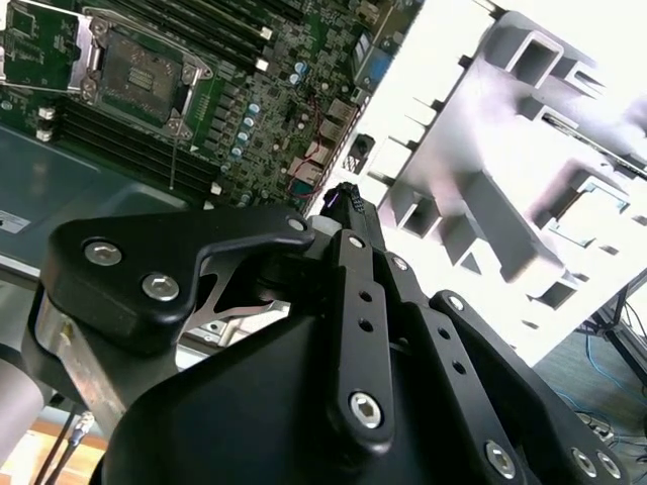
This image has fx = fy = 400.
How far away does the spot at pixel (142, 258) sit from the point where this was shot? Report lengths in millimeters. 79 mm.
Can you see whether the spot at pixel (281, 227) or the spot at pixel (462, 80) is farther from the camera? The spot at pixel (462, 80).
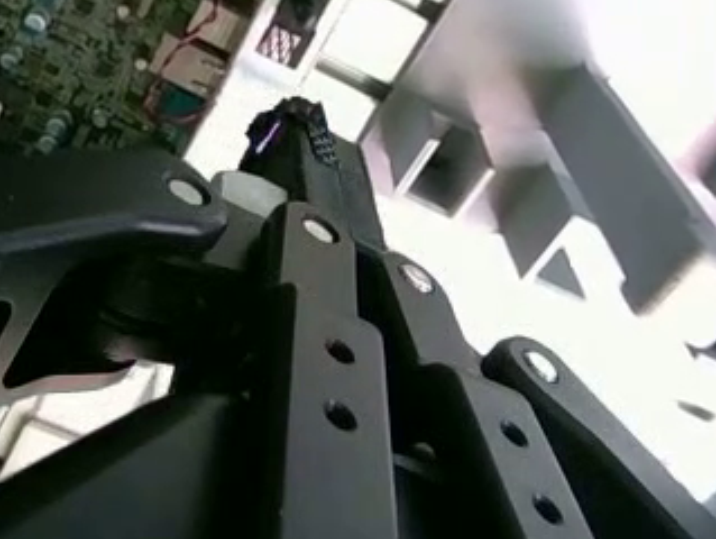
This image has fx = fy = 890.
How far away does the spot at pixel (182, 221) sit from the point where this was shot? Report lengths in millimeters. 108 mm.
Can you see whether the spot at pixel (528, 266) or the spot at pixel (326, 153) is farther from the camera? The spot at pixel (528, 266).
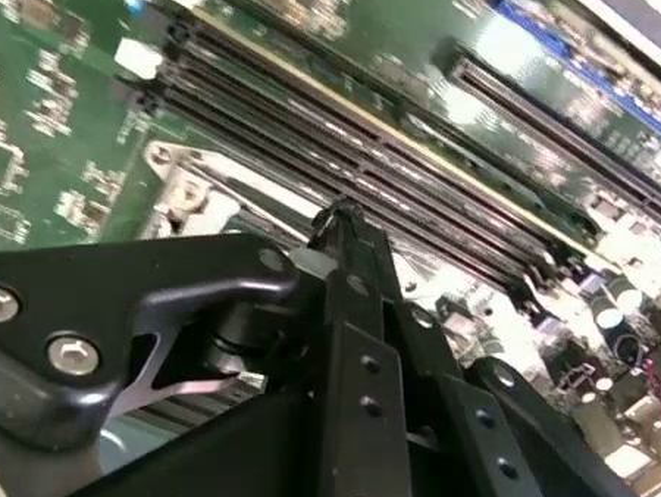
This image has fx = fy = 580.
How far away does the spot at pixel (460, 161) sit from the point where this was shot? Report lengths in millimeters. 159 mm.
Can you see whether the spot at pixel (313, 352) or the spot at pixel (154, 415) is farther from the camera? The spot at pixel (154, 415).
